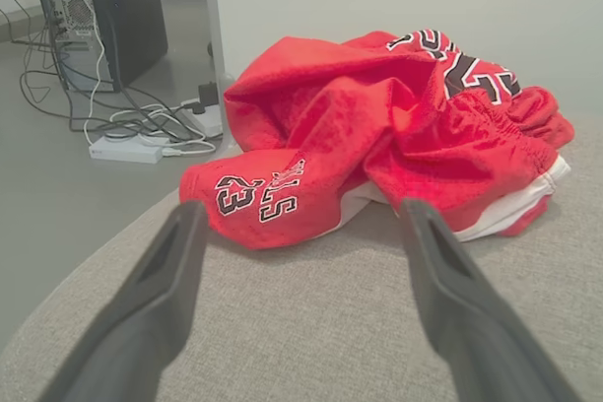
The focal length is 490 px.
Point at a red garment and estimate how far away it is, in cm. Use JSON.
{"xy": [384, 110], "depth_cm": 27.4}
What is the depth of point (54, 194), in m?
1.083
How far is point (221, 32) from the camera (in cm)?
94.6
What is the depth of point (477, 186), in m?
0.264
